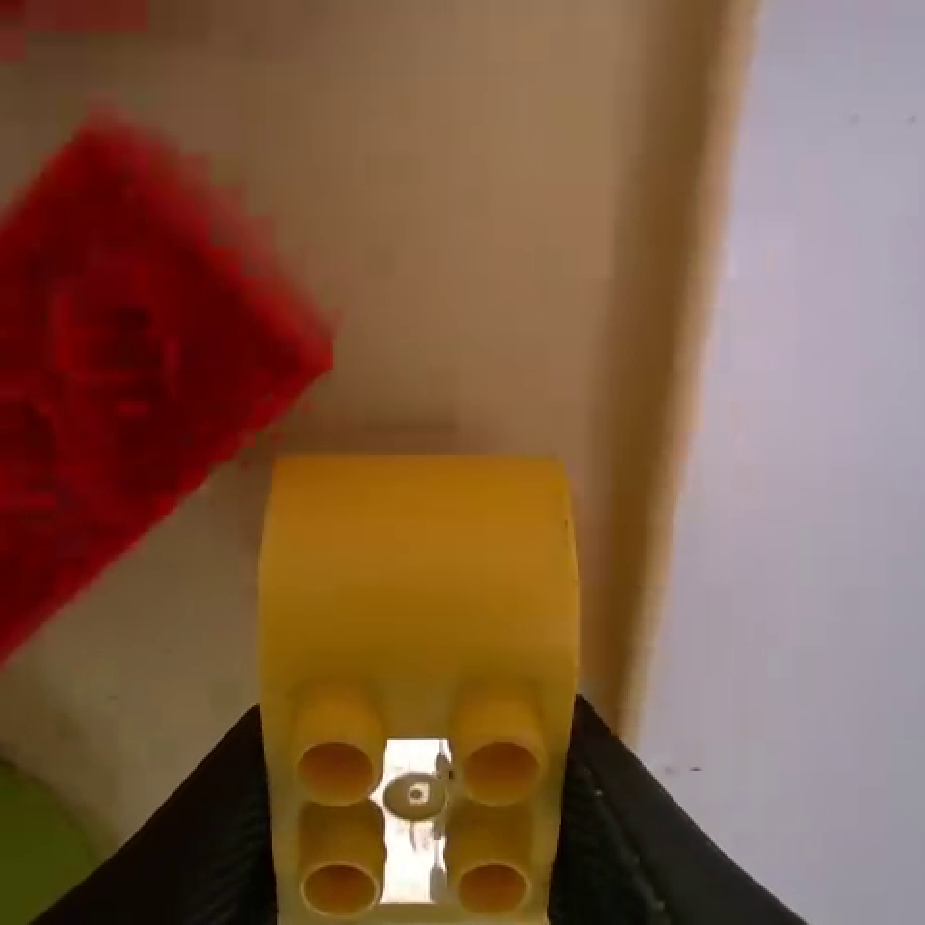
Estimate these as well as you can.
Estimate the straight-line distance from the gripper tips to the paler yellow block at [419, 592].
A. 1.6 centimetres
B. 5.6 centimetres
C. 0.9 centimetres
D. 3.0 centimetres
D.
